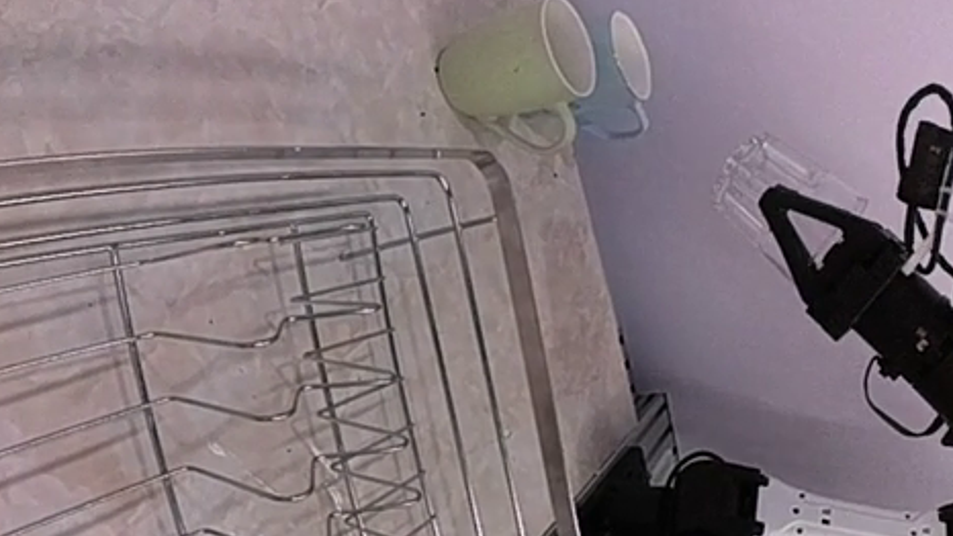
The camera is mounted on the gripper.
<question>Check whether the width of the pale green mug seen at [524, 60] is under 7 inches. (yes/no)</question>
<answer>Yes.</answer>
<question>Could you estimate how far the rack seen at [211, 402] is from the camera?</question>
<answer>Around 13.3 inches.</answer>
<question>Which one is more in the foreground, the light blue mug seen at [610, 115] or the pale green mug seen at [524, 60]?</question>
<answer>The pale green mug.</answer>
